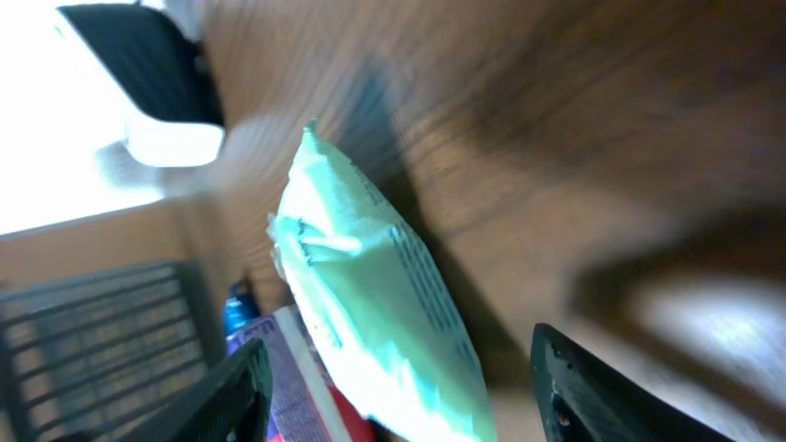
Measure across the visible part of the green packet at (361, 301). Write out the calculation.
Physical size ~ 5.1 cm
Endpoints: (308, 327), (435, 266)
Size in the image = sqrt((435 - 308)**2 + (327 - 266)**2) = 141 px
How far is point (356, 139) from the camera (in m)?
0.159
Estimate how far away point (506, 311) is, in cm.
11.7
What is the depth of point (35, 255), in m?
0.806
